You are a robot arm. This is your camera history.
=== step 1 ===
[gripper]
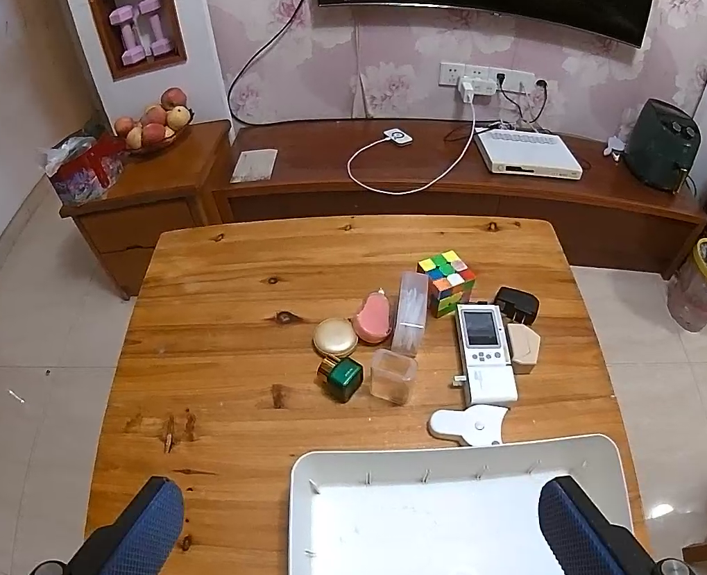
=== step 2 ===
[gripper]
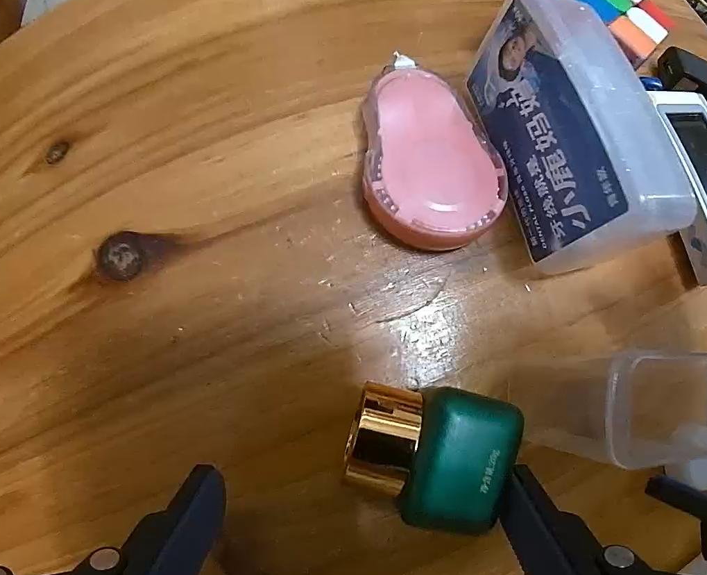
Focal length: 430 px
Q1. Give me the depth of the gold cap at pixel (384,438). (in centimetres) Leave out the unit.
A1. 9.6

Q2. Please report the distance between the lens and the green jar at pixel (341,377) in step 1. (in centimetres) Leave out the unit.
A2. 43.5

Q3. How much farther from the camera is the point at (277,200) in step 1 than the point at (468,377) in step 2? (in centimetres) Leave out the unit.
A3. 110.7

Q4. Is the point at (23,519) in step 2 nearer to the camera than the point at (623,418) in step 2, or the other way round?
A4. point at (623,418) in step 2

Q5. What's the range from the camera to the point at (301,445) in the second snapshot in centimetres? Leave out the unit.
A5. 12.5

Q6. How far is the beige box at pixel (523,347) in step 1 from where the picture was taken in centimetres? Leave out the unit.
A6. 46.8

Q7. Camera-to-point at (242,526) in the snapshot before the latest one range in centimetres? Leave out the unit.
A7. 36.6

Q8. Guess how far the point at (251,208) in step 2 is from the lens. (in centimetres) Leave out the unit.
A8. 14.1

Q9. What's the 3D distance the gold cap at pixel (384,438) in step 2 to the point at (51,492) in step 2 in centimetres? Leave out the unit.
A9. 12.8

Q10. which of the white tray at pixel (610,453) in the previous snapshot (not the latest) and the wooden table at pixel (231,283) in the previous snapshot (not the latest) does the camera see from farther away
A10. wooden table

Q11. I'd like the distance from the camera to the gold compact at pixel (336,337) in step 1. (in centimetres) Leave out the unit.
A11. 48.9

